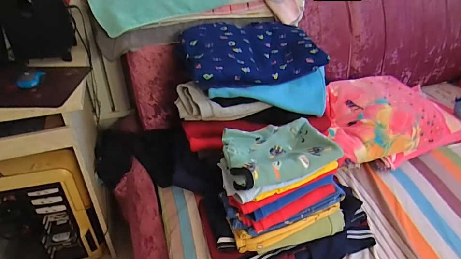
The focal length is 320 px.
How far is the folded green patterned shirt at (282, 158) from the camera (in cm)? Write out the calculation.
Edges: (227, 167), (339, 146)
True size ≈ 29.1 cm
Size in the image = √((339 - 227)² + (167 - 146)²) = 114 px
Depth = focal length × true size / size in the image = 320 × 29.1 / 114 = 81.7 cm
